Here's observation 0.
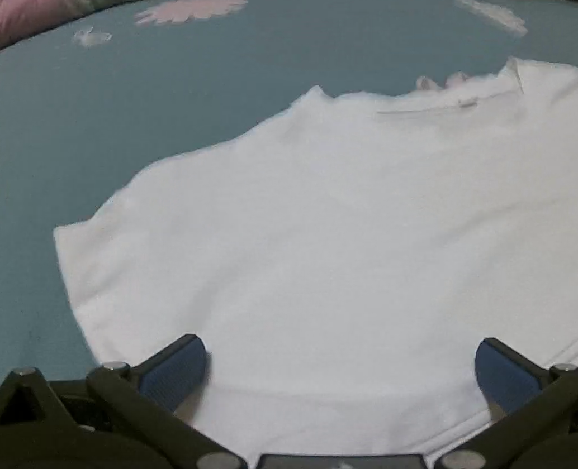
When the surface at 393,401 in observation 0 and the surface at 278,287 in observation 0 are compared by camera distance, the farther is the surface at 278,287 in observation 0.
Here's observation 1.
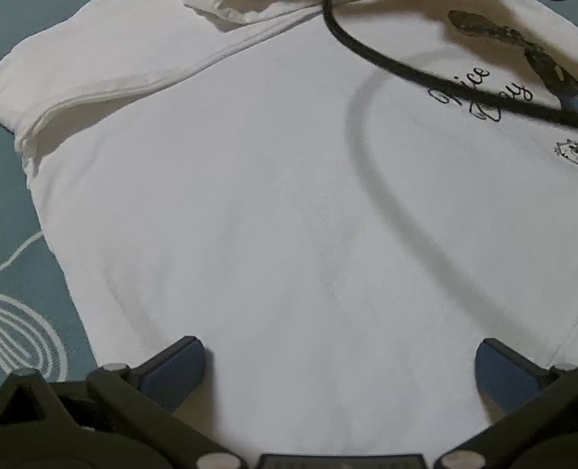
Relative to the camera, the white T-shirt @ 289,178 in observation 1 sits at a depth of 20.6 cm.
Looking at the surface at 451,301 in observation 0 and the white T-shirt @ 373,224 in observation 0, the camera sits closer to the surface at 451,301 in observation 0.
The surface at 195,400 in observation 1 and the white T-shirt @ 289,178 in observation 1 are 11.3 cm apart.
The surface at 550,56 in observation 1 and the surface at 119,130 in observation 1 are 33.4 cm apart.
